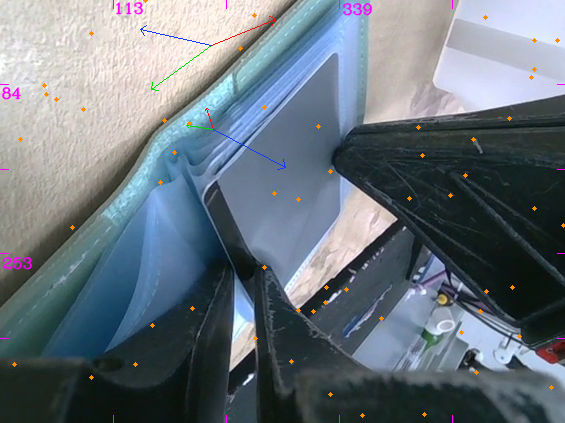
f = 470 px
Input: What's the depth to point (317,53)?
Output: Maybe 131 mm.
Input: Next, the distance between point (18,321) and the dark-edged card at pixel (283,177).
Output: They're about 81 mm apart.
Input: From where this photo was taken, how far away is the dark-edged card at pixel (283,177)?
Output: 142 mm.
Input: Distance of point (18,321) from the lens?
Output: Maybe 87 mm.
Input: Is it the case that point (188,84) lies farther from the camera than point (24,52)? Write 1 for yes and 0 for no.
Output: 1
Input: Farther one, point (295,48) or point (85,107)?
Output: Point (295,48) is farther.
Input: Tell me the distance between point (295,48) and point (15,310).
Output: Around 93 mm, point to point.
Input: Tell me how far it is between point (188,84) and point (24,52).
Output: My estimate is 38 mm.
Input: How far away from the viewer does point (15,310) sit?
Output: Estimated at 86 mm.
